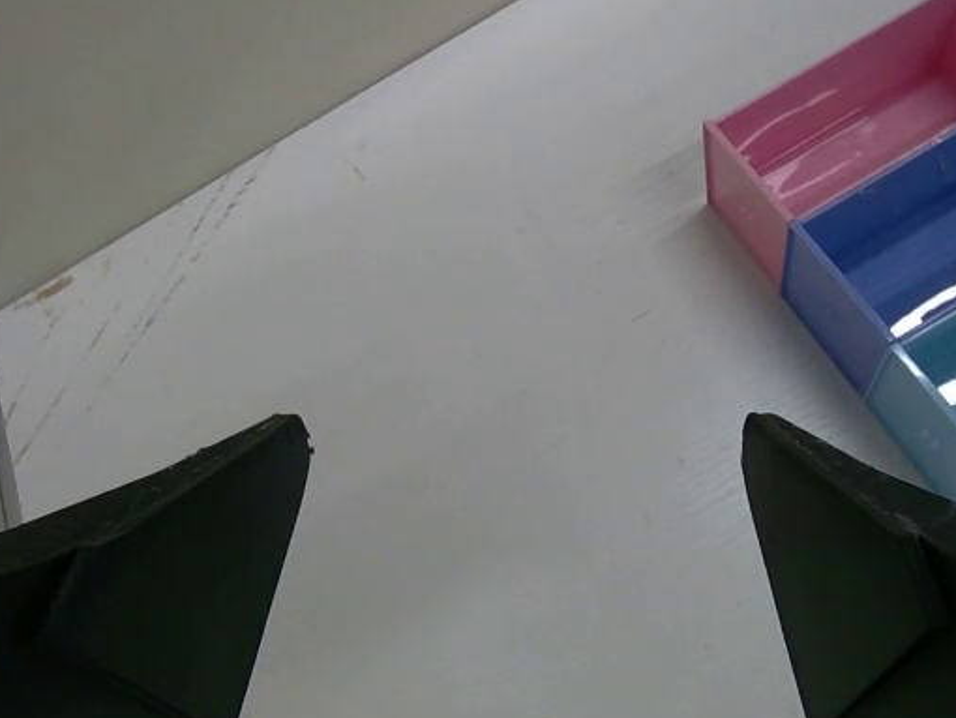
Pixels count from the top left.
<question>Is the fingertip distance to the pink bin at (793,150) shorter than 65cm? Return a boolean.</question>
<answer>true</answer>
